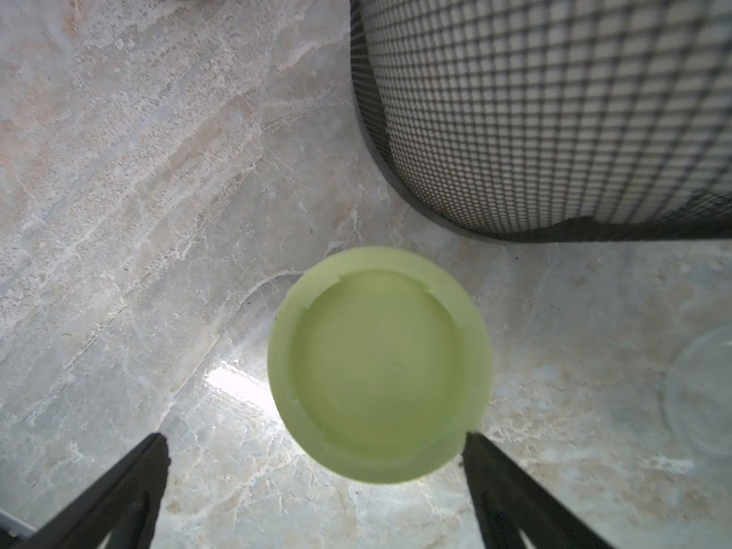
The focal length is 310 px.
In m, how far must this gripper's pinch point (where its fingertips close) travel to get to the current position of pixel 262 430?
0.109

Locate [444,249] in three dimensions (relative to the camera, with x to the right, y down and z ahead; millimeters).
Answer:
(45, -14, 194)

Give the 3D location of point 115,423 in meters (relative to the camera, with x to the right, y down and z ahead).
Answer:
(-0.158, 0.088, 0.173)

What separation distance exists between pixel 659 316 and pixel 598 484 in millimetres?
97

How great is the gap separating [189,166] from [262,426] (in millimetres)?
158

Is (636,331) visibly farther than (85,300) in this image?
Yes

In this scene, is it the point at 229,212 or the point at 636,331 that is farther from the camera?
the point at 636,331

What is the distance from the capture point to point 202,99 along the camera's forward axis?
0.180m

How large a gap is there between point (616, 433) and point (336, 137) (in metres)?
0.230

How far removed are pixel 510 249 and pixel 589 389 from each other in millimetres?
88

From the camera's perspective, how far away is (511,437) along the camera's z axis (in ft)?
0.644

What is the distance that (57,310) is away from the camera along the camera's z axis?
0.558 feet

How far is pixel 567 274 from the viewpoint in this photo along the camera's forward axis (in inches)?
7.86

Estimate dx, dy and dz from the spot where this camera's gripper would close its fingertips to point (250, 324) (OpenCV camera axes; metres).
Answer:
(-0.058, -0.022, 0.088)

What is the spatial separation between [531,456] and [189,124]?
0.280 meters

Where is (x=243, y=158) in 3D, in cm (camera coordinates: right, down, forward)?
(-7.7, -6.8, 18.2)

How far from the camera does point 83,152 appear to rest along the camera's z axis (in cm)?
17.2

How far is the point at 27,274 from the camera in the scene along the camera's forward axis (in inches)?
6.63

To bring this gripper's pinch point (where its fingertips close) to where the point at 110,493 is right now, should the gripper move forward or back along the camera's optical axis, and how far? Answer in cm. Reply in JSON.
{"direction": "back", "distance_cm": 3.3}

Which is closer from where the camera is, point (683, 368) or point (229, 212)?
point (229, 212)

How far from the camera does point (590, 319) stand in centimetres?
20.0

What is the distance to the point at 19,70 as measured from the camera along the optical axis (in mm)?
168

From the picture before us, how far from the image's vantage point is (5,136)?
0.548 feet

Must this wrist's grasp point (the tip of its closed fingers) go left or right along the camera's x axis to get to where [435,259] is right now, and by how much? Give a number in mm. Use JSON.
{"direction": "right", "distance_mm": 54}
